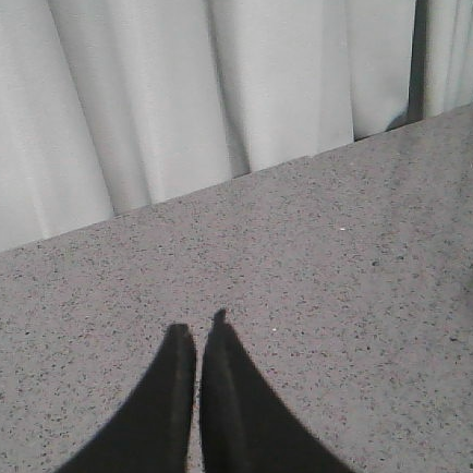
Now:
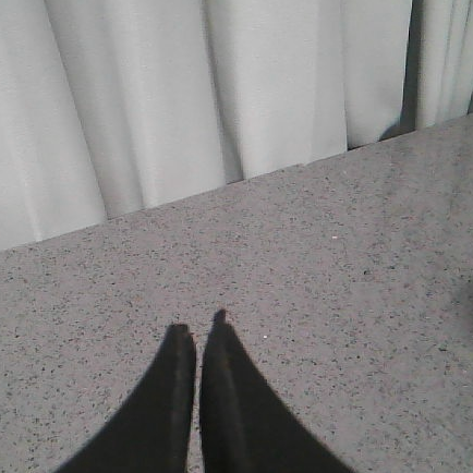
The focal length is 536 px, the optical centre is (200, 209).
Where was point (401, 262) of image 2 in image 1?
[410, 252]
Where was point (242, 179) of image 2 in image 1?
[248, 172]
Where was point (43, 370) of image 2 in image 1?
[53, 366]
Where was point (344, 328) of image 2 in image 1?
[354, 320]
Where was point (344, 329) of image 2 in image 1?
[354, 321]
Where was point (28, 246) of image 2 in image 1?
[37, 244]
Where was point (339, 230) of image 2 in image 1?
[347, 221]
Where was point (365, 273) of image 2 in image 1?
[374, 264]
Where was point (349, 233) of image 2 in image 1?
[357, 225]
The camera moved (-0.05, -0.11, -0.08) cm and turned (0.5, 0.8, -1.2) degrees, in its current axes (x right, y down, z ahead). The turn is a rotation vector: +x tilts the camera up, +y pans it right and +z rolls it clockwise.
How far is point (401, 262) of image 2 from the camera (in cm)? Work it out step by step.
Match in image 1: (410, 252)
Lens distortion: small
Without the rotation = (410, 252) rotated by (-0.5, -0.8, 1.2) degrees = (401, 261)
Parallax in y = 261 - 262 = -1 px, too small to triangulate
Depth: about 45.4 cm
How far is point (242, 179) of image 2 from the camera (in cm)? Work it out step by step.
Match in image 1: (248, 172)
Lens distortion: small
Without the rotation = (248, 172) rotated by (-0.5, -0.8, 1.2) degrees = (241, 178)
Parallax in x = 241 - 242 = -1 px, too small to triangulate
Depth: about 59.7 cm
